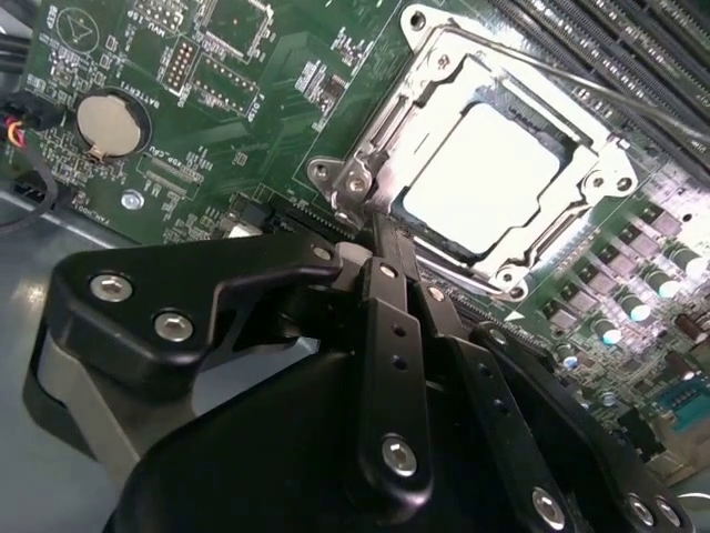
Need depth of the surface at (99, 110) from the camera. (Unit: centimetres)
14.1 centimetres.
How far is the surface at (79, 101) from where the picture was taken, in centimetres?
14.5 centimetres.
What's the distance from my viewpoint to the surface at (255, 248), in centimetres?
10.0 centimetres.
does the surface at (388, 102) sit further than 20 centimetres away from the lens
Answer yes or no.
No.
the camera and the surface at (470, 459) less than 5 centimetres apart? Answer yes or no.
No.
